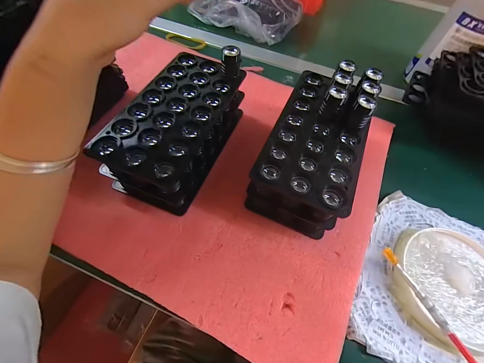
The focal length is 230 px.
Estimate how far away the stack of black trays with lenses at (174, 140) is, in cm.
28.7
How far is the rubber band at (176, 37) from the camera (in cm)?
46.7
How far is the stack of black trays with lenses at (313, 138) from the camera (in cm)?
27.2
